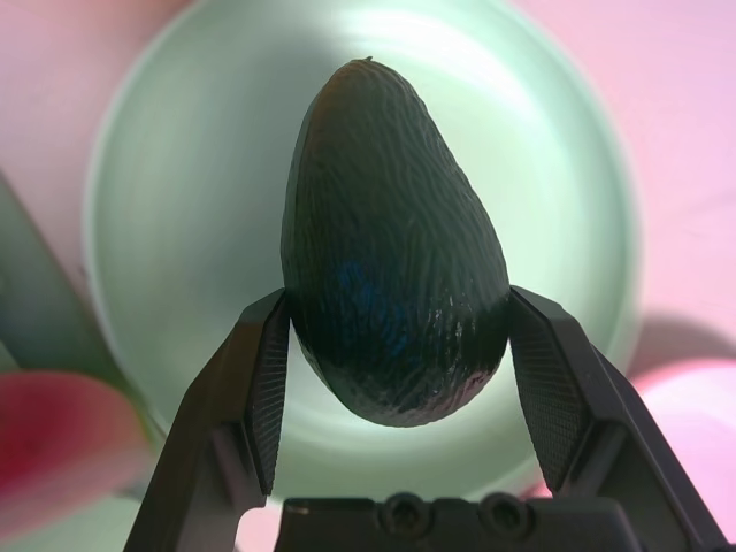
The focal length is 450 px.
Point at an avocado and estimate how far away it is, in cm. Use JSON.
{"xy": [395, 265], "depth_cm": 9.3}
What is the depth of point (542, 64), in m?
0.183
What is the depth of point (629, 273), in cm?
18.2
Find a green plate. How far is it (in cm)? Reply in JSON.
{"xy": [185, 201], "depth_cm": 15.6}
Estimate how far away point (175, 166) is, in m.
0.153
